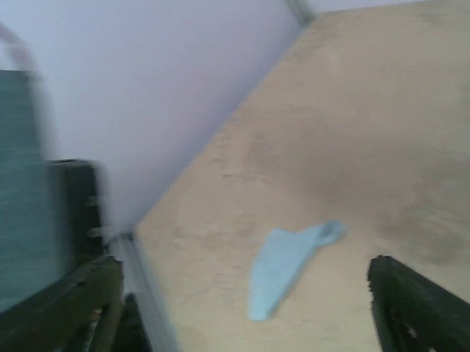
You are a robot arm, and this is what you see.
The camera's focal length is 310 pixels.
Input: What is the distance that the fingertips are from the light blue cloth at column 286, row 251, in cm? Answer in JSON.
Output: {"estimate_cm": 34.1}
